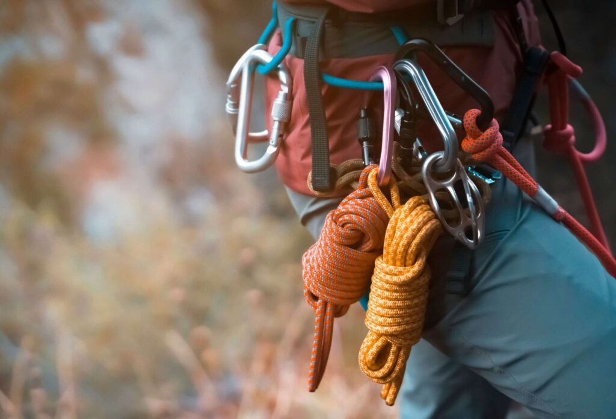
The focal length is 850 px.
The picture puts the coiled orange rope at (398, 295) at a depth of 742 millimetres.
In the real scene, the pink carabiner at (387, 121) and the point at (482, 117) are separated by 83 millimetres, point to point.
Straight-line distance, the red rope at (340, 266) to the coiled orange rope at (398, 295): 61 millimetres.
The picture puts the red rope at (340, 266) at a depth of 769 millimetres.
